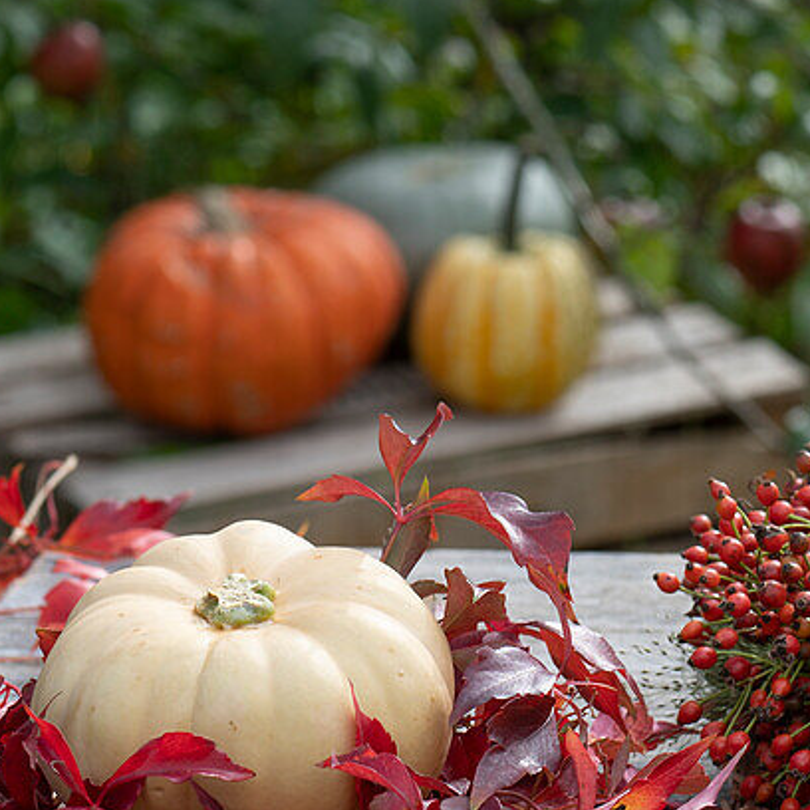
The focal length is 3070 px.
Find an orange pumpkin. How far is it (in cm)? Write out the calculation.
Location: (241, 308)
Edges: (88, 332), (402, 280)
Apparent size = sqrt((402 - 88)^2 + (332 - 280)^2) = 318 px
Physical size: about 18.3 cm
Depth = focal length * physical size / apparent size = 3070 * 18.3 / 318 = 176.7 cm
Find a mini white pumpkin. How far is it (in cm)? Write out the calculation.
Location: (251, 675)
Edges: (46, 662), (453, 693)
Apparent size = sqrt((453 - 46)^2 + (693 - 662)^2) = 408 px
Physical size: about 12.7 cm
Depth = focal length * physical size / apparent size = 3070 * 12.7 / 408 = 95.6 cm
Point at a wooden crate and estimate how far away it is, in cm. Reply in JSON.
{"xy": [540, 457], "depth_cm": 182.9}
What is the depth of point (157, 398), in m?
1.770
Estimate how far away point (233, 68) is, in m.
2.097
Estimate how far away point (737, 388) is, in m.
1.902
